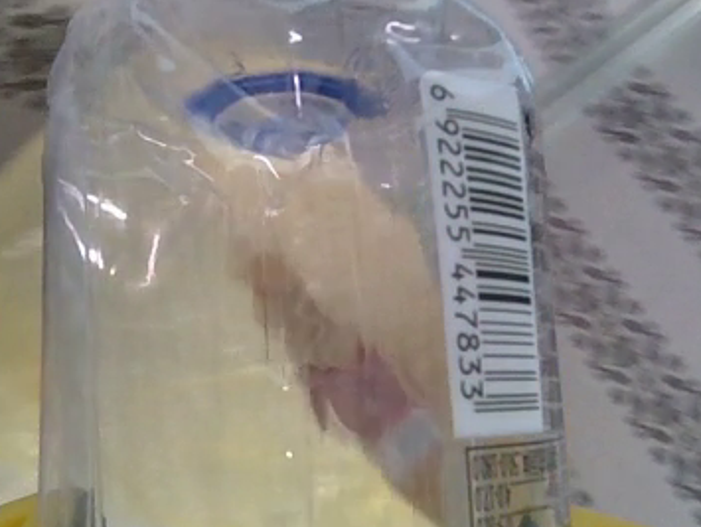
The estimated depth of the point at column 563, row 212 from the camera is 76 cm.
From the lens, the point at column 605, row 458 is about 71 cm away.
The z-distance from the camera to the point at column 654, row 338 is 71 cm.
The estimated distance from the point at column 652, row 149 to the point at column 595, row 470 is 30 cm.
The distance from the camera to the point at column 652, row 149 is 73 cm.
